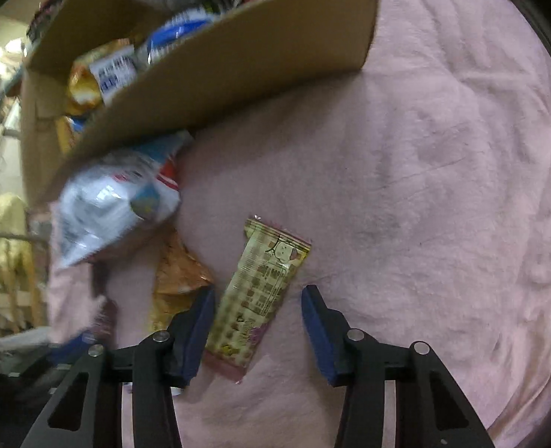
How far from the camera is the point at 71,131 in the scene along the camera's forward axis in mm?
137

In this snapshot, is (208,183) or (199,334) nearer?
(199,334)

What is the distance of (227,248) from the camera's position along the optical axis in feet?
0.425

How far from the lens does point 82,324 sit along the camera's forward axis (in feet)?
0.633

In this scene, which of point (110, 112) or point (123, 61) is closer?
point (110, 112)

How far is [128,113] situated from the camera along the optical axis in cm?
8.4

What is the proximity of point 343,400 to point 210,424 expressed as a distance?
3.78 inches

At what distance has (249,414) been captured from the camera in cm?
10.7

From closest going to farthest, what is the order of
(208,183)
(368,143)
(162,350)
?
(162,350) < (368,143) < (208,183)

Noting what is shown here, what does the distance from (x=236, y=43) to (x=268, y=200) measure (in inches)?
3.18

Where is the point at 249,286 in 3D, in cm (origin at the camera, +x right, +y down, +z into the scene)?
(-1.4, 3.3, 11.8)

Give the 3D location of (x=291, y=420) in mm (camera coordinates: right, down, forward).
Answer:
(12, 113, 97)

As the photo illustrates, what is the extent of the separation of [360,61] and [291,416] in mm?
212

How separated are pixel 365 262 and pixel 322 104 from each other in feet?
0.296

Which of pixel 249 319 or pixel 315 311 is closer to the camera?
pixel 315 311

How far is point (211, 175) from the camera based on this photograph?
5.47 inches

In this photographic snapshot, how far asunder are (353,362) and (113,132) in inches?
5.87

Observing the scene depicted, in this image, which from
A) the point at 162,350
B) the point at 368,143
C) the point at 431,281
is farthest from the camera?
the point at 368,143

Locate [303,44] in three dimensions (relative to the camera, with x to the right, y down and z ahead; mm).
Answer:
(14, -81, 80)

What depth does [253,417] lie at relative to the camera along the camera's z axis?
10.5cm

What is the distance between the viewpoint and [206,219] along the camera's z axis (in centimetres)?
13.7

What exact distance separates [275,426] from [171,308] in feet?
0.321

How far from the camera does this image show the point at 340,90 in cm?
11.7
